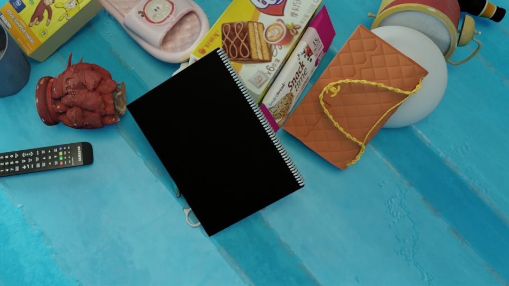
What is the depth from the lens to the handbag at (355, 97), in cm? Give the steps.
Edge pixels: (395, 48), (316, 153)
Physical span across the view: about 17.8 cm
Span in the image = sqrt((395 - 316)^2 + (153 - 48)^2) = 131 px
Focal length: about 490 px
Depth = focal length * physical span / span in the image = 490 * 17.8 / 131 = 66.6 cm
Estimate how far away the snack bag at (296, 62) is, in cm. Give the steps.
Edge pixels: (330, 18), (268, 119)
Physical span across the view: about 17.4 cm
Span in the image = sqrt((330 - 268)^2 + (119 - 18)^2) = 119 px
Depth = focal length * physical span / span in the image = 490 * 17.4 / 119 = 71.6 cm
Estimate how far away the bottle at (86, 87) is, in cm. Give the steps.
Edge pixels: (35, 91), (125, 91)
Physical span across the view: about 12.6 cm
Span in the image = 125 - 35 = 90 px
Depth = focal length * physical span / span in the image = 490 * 12.6 / 90 = 68.6 cm
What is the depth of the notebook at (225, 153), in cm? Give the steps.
Edge pixels: (173, 76), (258, 211)
Physical span across the view: about 20.8 cm
Span in the image = sqrt((258 - 173)^2 + (211 - 76)^2) = 160 px
Depth = focal length * physical span / span in the image = 490 * 20.8 / 160 = 63.7 cm
